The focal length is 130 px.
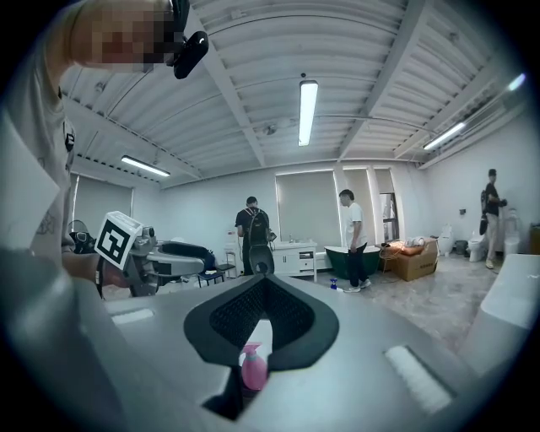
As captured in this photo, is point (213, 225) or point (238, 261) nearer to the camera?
point (238, 261)

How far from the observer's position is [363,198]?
288.4 centimetres

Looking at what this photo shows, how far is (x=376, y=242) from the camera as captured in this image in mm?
2706

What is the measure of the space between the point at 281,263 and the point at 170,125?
315.0cm

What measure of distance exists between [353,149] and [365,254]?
2463 millimetres

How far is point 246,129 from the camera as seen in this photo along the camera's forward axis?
5.671ft

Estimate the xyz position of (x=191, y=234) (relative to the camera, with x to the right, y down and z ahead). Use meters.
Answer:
(-2.315, 0.633, 3.413)

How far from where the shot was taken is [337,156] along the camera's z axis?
9.046 ft

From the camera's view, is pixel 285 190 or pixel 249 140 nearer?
pixel 249 140

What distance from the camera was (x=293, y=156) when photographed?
2.934 meters

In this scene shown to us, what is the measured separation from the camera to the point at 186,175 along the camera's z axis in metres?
3.411

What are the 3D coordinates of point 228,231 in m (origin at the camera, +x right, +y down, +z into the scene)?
(-1.082, 0.474, 3.256)

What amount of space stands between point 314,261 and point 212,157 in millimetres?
3202

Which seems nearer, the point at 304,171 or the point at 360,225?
the point at 360,225

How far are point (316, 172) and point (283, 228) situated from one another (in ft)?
5.563

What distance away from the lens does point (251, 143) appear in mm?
2078

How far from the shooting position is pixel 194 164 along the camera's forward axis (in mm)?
2858
